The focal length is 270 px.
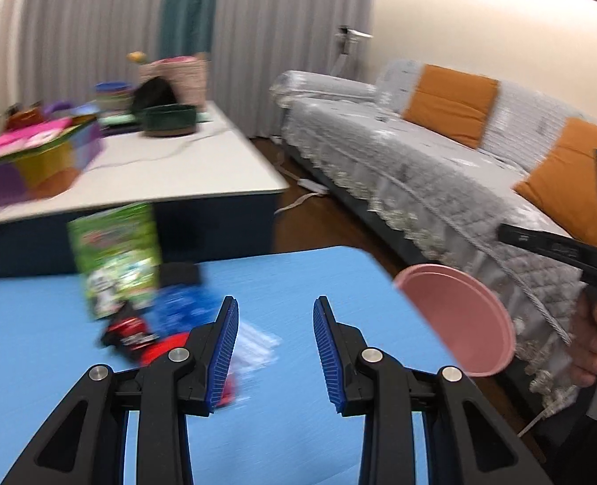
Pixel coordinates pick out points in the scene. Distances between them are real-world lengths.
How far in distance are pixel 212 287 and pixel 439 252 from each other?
0.64 m

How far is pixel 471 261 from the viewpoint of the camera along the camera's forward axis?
0.60 meters

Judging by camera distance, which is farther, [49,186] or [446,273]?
[446,273]

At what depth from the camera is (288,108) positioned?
60.86 inches

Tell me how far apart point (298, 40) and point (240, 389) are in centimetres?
233.2

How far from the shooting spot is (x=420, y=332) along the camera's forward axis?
0.30 meters

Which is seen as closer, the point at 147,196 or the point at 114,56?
the point at 147,196

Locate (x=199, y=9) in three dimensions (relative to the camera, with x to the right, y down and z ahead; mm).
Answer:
(-670, -1673, 1313)

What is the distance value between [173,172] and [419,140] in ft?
2.78

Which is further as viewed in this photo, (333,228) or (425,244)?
(333,228)

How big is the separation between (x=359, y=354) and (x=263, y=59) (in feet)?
7.28

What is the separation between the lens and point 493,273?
1.772ft

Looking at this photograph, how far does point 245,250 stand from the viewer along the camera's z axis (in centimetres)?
36.8

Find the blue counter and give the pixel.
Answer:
[34,371]

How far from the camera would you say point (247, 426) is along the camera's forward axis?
0.19m

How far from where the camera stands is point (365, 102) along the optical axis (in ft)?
5.59

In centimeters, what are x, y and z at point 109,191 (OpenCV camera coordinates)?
(-23.3, -6.3, 27.5)

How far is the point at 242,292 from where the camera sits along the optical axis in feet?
1.04
